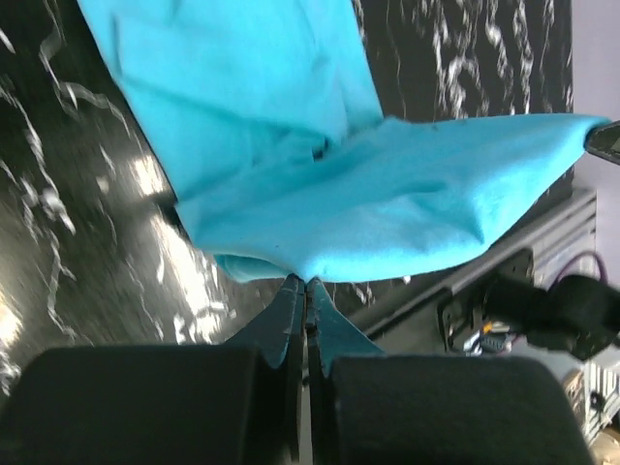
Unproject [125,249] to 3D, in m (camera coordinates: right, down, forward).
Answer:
(-0.132, 0.010, 0.267)

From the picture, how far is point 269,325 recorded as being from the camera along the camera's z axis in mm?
92

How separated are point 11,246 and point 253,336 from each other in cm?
22.8

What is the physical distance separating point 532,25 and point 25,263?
59.2 cm

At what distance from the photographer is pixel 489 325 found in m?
0.504

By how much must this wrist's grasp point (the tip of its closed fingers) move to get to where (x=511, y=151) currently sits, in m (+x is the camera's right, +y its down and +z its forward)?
(0.112, -0.065, 0.056)

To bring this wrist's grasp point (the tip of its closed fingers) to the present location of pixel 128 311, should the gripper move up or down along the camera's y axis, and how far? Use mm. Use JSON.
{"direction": "down", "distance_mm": 36}

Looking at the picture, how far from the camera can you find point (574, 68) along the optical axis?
54.6 centimetres

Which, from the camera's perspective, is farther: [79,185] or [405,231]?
[79,185]

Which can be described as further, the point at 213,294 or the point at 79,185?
the point at 213,294

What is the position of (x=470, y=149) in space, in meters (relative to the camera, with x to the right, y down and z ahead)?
(0.092, -0.050, 0.218)

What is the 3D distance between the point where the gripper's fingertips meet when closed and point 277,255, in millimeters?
17

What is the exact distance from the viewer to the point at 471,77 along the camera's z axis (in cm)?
43.0

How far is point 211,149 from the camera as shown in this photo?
0.921ft

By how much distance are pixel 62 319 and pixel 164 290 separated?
67 mm

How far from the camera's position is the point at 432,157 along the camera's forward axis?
0.225 metres

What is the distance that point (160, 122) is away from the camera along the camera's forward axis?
0.854 feet

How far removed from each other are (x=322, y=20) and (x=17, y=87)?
0.739 ft

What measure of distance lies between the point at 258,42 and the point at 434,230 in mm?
203

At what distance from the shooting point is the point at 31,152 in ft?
0.752

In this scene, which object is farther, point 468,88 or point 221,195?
point 468,88

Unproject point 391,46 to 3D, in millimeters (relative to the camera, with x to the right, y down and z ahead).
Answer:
(78, -184, 362)

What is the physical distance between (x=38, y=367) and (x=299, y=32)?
32.1 centimetres

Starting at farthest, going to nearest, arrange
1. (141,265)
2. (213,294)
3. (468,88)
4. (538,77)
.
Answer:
(538,77) → (468,88) → (213,294) → (141,265)

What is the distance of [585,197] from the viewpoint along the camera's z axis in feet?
2.076

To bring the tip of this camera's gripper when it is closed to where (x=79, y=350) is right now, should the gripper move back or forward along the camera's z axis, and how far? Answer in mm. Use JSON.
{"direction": "back", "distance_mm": 115}

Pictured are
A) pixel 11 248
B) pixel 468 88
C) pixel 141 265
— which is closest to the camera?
pixel 11 248
